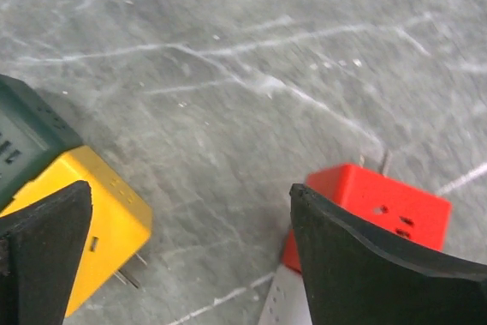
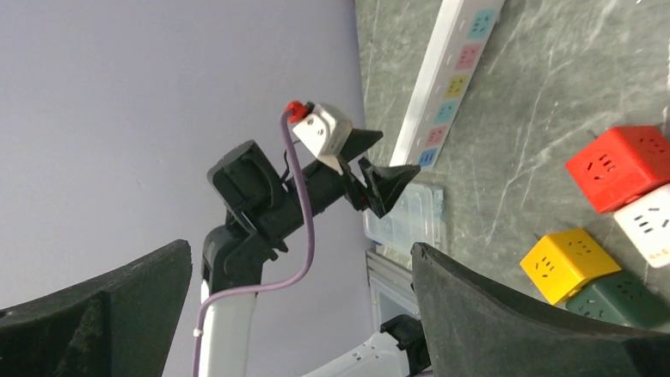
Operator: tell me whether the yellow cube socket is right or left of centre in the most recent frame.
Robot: right
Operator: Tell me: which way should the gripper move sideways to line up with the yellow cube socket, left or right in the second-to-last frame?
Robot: left
